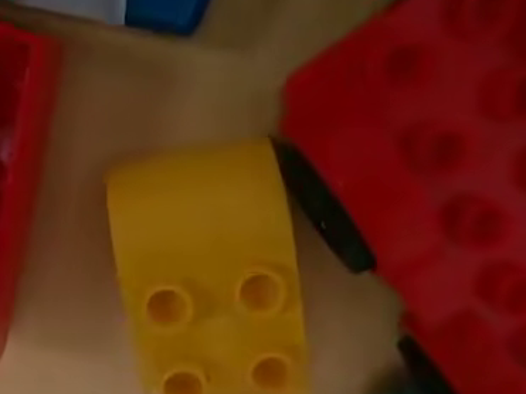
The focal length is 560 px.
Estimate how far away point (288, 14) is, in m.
0.108
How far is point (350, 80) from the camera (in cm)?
9.4
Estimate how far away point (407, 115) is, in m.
0.094
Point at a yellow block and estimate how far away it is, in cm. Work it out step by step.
Pixel: (200, 216)
Edge pixels: (125, 304), (298, 280)
Size in the image = √((298 − 125)² + (304 − 280)²) = 175 px
Real size ≈ 3.2 cm
Depth = focal length × real size ÷ size in the image = 560 × 3.2 ÷ 175 = 10.2 cm
